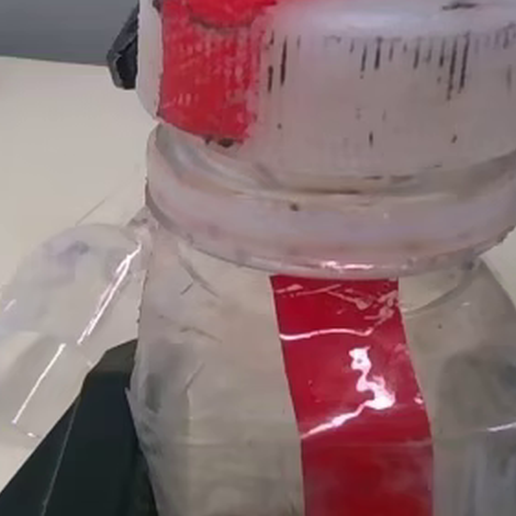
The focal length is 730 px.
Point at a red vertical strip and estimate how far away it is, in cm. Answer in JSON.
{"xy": [364, 469], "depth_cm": 6.1}
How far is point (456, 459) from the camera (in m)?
0.06
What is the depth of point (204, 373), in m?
0.07
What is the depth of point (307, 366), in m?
0.06
